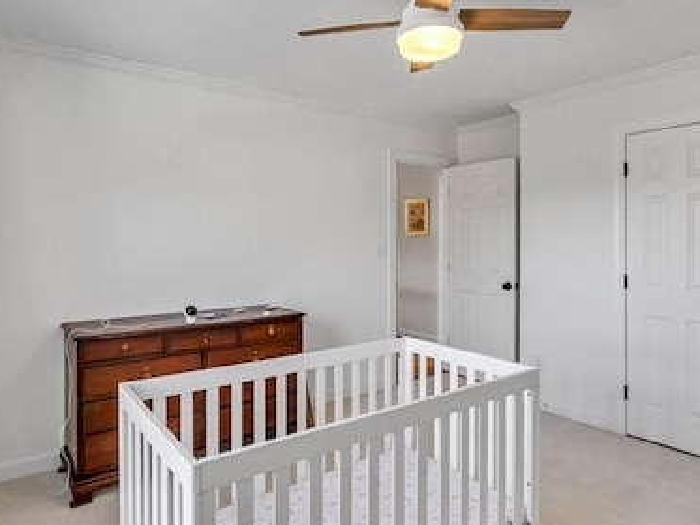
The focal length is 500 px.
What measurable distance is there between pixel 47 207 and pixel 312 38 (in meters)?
1.69

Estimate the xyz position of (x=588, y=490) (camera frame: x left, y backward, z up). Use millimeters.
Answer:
(-1197, -2581, -1143)

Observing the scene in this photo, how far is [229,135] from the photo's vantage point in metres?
3.33

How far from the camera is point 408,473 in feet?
6.48

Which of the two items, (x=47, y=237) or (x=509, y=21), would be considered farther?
(x=47, y=237)

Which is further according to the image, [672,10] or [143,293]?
[143,293]

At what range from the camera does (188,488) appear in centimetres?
113

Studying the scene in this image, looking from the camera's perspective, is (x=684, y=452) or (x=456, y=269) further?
(x=456, y=269)

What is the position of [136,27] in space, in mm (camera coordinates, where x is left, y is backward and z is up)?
(1043, -2419, 1150)

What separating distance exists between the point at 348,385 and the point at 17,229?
254cm

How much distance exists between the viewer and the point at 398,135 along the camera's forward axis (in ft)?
13.9

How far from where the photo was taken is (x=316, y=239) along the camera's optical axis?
379 centimetres

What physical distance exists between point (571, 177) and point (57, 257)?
328cm

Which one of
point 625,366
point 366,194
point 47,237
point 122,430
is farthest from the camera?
point 366,194

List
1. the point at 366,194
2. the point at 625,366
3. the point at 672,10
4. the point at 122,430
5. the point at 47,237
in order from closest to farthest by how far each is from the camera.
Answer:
the point at 122,430 → the point at 672,10 → the point at 47,237 → the point at 625,366 → the point at 366,194

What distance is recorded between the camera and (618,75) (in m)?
3.13

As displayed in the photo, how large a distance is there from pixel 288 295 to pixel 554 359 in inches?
78.0

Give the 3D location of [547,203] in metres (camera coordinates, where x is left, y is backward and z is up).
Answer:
(-1.43, -3.66, 0.43)

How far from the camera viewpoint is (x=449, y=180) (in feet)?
14.7

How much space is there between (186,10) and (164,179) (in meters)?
1.13

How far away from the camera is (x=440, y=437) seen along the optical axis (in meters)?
1.65

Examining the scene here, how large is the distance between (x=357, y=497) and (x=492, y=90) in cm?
278

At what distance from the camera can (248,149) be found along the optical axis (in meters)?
3.42
